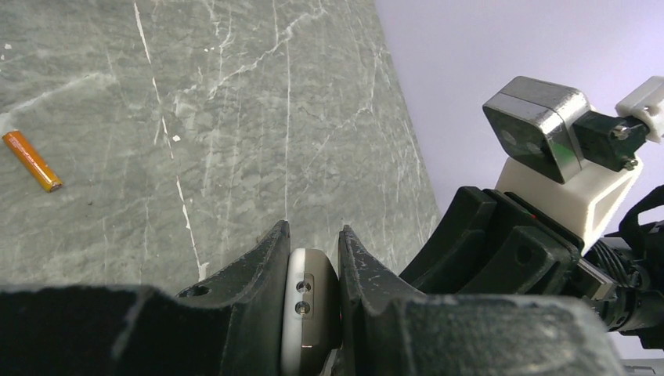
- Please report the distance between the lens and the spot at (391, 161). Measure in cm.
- 65.3 cm
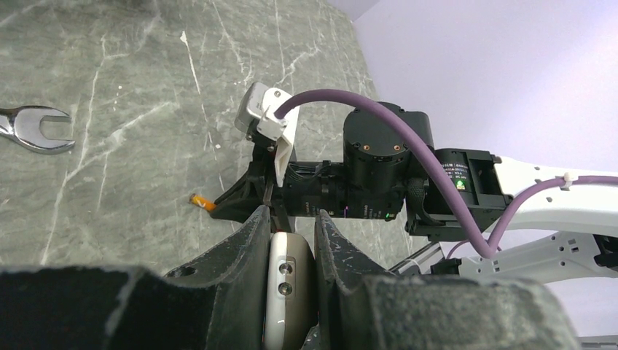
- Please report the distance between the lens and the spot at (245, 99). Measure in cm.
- 25.1 cm
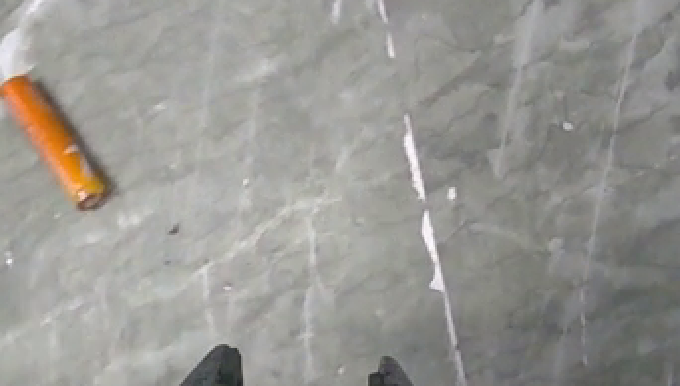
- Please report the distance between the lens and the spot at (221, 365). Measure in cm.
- 13.5 cm
